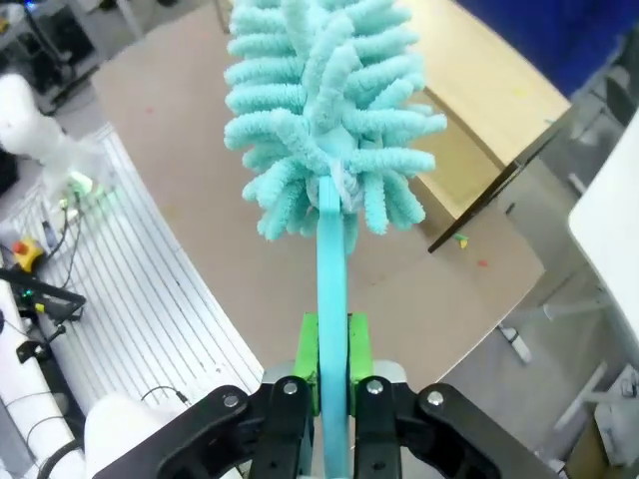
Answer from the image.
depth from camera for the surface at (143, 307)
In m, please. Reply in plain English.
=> In this image, the depth of the surface at (143, 307) is roughly 0.811 m.
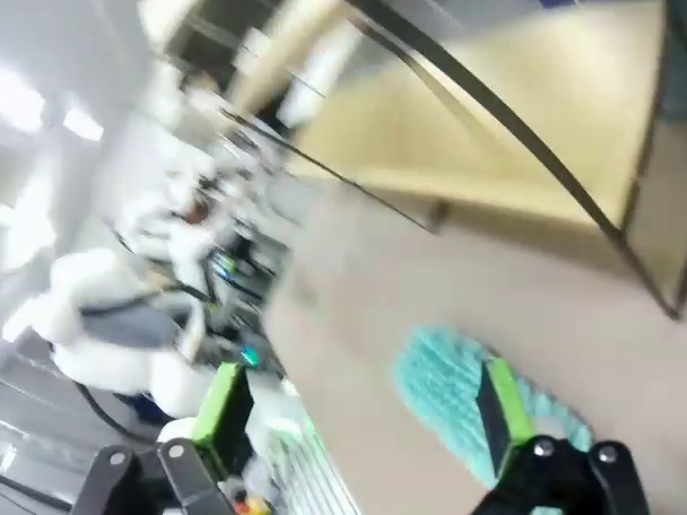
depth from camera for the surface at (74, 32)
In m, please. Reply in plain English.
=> In this image, the depth of the surface at (74, 32) is roughly 2.518 m.
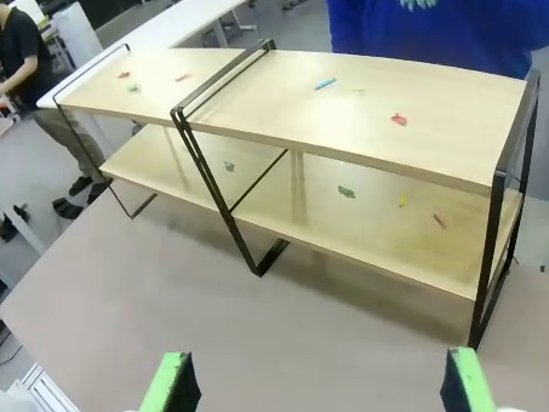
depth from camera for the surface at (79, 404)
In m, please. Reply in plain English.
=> In this image, the depth of the surface at (79, 404) is roughly 0.690 m.
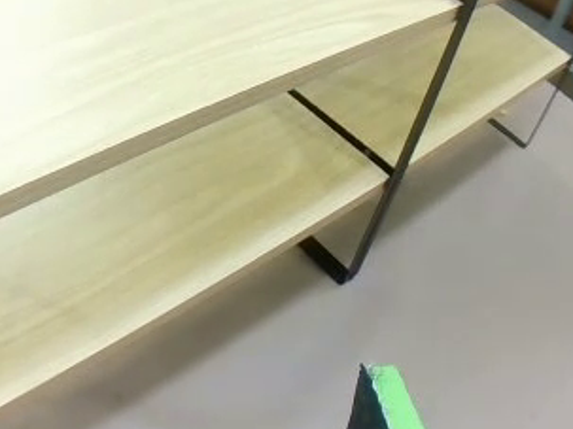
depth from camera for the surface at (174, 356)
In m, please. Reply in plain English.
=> In this image, the depth of the surface at (174, 356) is roughly 0.626 m.
